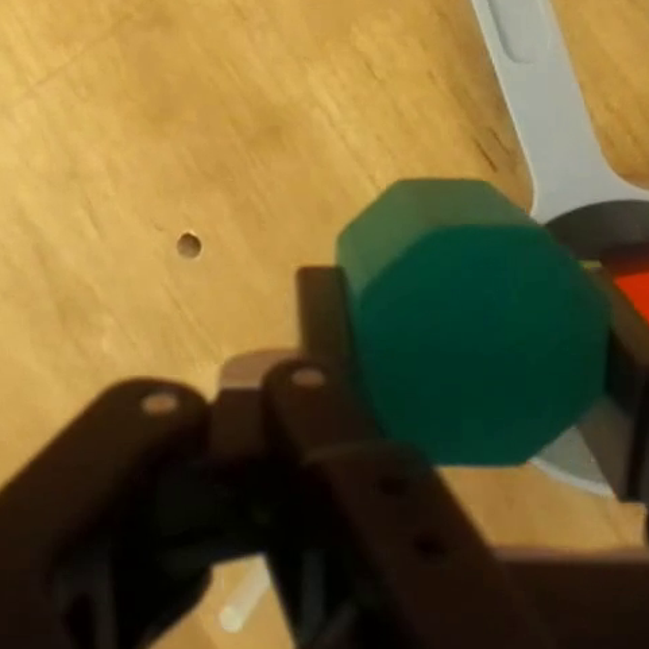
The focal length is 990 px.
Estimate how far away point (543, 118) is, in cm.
26.1
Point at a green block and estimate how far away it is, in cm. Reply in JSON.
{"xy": [472, 342], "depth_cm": 14.1}
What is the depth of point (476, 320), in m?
0.140
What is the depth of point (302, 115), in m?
0.338
